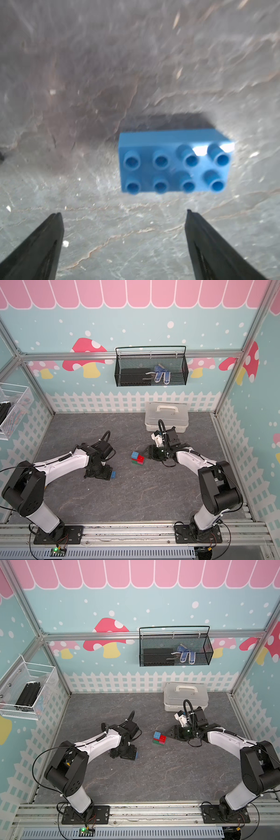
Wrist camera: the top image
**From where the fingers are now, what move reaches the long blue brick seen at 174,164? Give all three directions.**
Right 3.0 centimeters, then up 3.4 centimeters, then forward 1.1 centimeters

